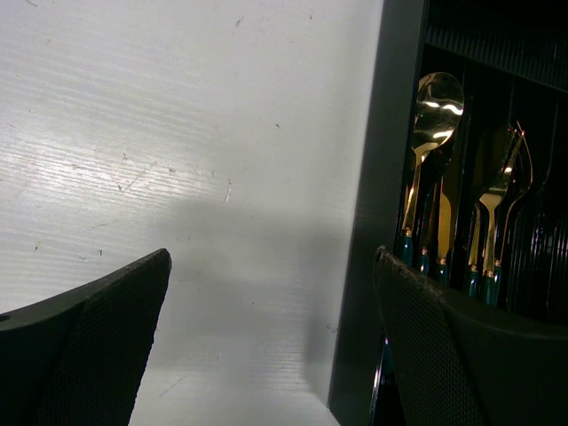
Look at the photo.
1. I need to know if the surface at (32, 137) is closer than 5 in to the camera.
No
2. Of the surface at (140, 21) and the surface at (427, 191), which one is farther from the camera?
The surface at (427, 191)
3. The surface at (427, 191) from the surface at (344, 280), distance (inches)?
3.3 in
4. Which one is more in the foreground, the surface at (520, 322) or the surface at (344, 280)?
The surface at (520, 322)
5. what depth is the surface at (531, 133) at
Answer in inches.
10.0 in
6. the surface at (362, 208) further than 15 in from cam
No
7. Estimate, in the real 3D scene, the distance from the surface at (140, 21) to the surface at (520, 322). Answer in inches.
9.1 in
